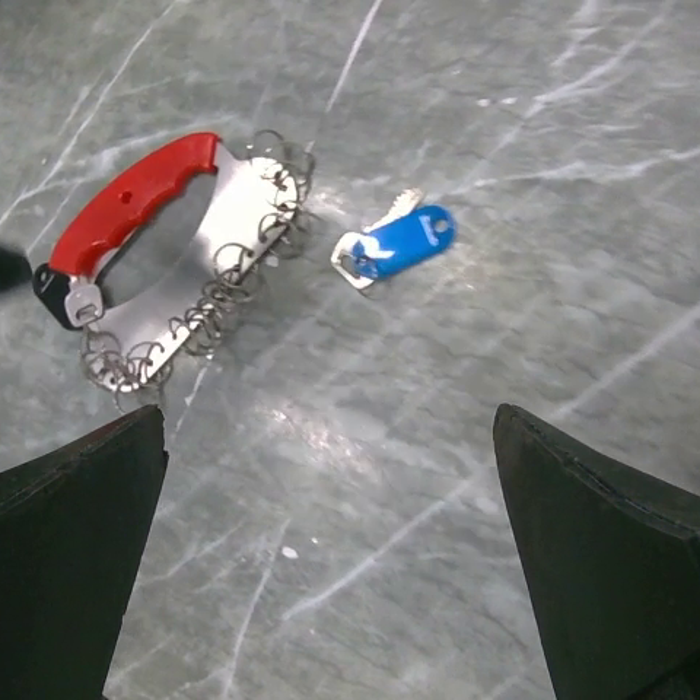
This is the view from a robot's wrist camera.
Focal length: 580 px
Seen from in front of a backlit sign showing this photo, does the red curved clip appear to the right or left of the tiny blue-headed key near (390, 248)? left
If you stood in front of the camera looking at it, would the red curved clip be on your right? yes
